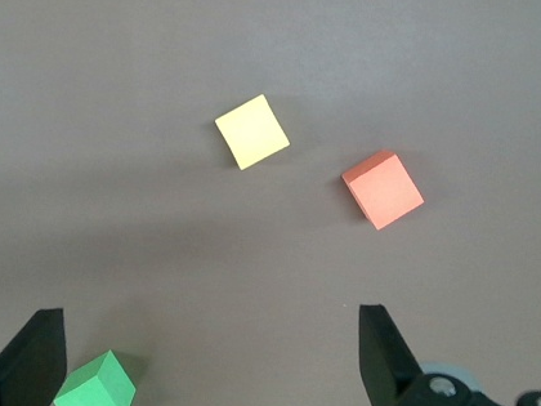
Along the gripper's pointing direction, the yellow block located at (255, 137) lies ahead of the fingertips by 0.38 m.
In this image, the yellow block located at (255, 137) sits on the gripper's right.
